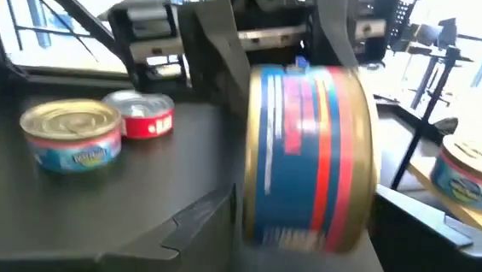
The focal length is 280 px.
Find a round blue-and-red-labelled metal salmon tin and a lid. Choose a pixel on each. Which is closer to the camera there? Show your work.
Round blue-and-red-labelled metal salmon tin: at (311, 162), depth ≈ 9.0 cm
Lid: at (69, 119), depth ≈ 29.1 cm
Compare the depths: 9.0 < 29.1
Closer to the camera: round blue-and-red-labelled metal salmon tin
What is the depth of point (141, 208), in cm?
26.0
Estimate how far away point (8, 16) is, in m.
2.156
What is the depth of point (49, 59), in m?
0.502
